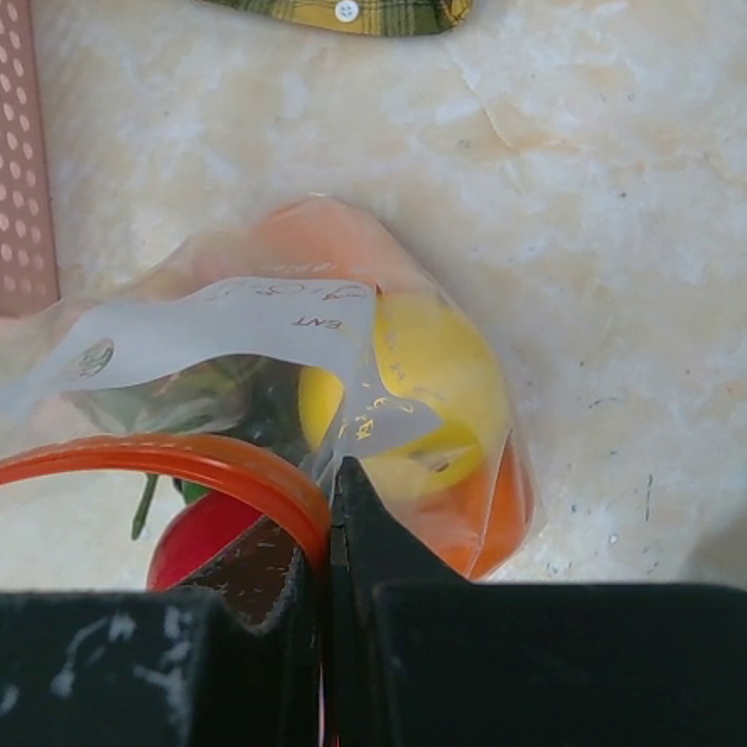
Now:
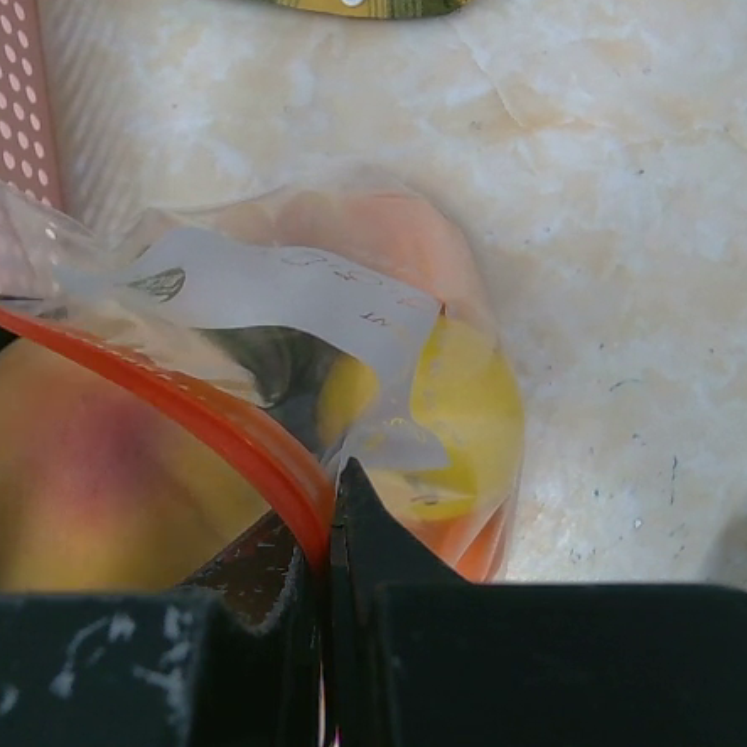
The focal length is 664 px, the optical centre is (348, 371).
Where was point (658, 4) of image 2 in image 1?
[643, 33]
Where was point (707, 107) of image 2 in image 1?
[688, 134]
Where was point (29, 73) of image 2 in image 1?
[21, 74]
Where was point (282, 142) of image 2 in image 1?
[272, 153]
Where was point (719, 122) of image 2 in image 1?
[699, 149]
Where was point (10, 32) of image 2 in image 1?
[3, 33]
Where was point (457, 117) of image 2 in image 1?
[446, 134]
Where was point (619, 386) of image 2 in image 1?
[598, 404]
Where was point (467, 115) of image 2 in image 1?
[456, 133]
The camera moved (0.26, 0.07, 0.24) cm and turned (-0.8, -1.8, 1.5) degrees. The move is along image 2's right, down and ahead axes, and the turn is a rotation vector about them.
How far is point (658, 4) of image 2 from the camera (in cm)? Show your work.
In image 1: (643, 33)
Lens distortion: small
Without the rotation = (643, 33) rotated by (0.8, 1.8, -1.5) degrees = (661, 8)
Parallax in y = 8 - 4 = 4 px, too small to triangulate
Depth ≈ 33.1 cm
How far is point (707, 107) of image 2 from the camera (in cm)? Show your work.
In image 1: (688, 134)
Lens distortion: small
Without the rotation = (688, 134) rotated by (0.8, 1.8, -1.5) degrees = (710, 110)
Parallax in x = 710 - 707 = 3 px, too small to triangulate
Depth ≈ 32.9 cm
